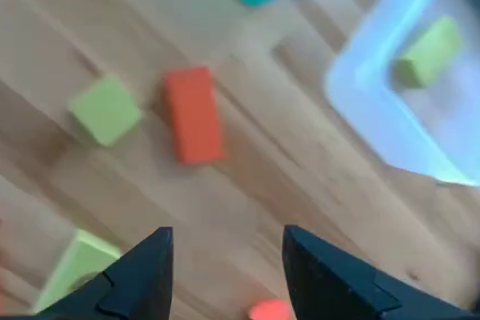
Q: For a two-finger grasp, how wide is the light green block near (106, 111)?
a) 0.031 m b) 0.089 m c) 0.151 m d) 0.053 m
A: a)
